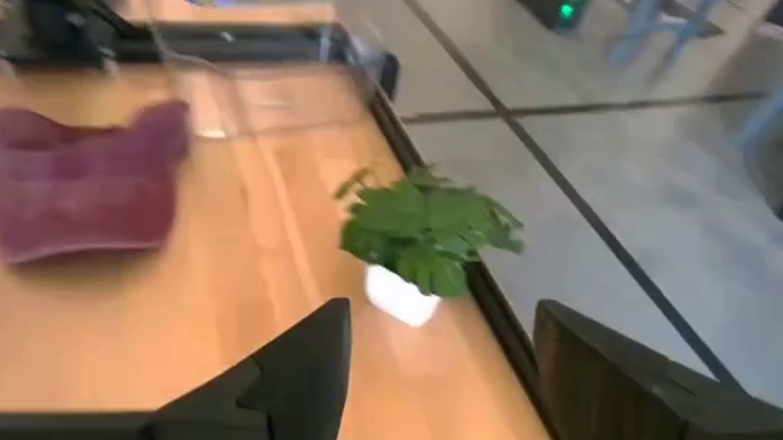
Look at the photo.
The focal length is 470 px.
**Should the TCP slide left or right to align with the maroon cap? Reply in plain English.**
For alignment with the maroon cap, the direction of travel is left.

**How much more forward travel do the fingers need to be level with the plant? [inches] Reply in plain English.**
In the gripper's forward direction, the gap from the tips to the plant measures 9.1 in.

**In the approach direction, what's the distance between the fingertips and the maroon cap? [inches] Reply in plain English.**
Measured along the approach axis, the fingertips are short of the maroon cap by 12.3 in.

